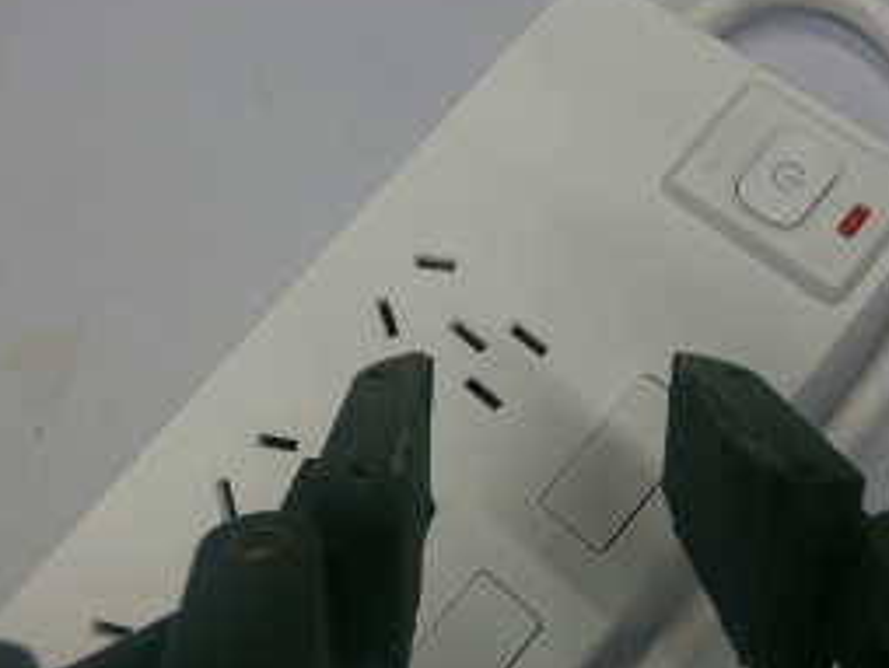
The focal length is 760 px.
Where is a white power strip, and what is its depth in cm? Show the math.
Pixel: (638, 211)
Endpoints: (311, 266), (648, 571)
Span in the image = sqrt((648 - 311)^2 + (571 - 266)^2) = 455 px
Real span ≈ 8.4 cm
Depth = focal length * real span / span in the image = 760 * 8.4 / 455 = 14.0 cm
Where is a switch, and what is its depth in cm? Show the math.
Pixel: (789, 176)
Endpoints: (761, 157), (816, 200)
Span in the image = sqrt((816 - 761)^2 + (200 - 157)^2) = 70 px
Real span ≈ 1.2 cm
Depth = focal length * real span / span in the image = 760 * 1.2 / 70 = 13.0 cm
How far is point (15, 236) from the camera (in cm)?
19.1
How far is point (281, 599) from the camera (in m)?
0.063
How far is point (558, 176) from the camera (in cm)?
14.6
